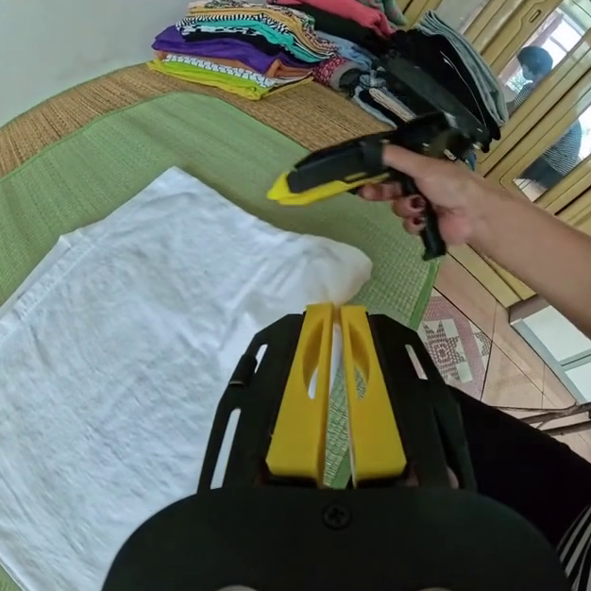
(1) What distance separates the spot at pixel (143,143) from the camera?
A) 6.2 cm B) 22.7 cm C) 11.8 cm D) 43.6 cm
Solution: D) 43.6 cm
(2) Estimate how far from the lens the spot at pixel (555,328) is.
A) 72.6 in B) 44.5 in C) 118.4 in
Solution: B) 44.5 in
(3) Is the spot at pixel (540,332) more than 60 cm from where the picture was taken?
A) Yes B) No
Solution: A) Yes
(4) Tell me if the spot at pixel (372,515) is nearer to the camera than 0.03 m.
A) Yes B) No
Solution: B) No
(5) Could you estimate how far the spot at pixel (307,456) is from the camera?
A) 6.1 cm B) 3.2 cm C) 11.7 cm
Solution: A) 6.1 cm
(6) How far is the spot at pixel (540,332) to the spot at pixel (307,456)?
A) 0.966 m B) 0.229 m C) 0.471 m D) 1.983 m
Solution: D) 1.983 m
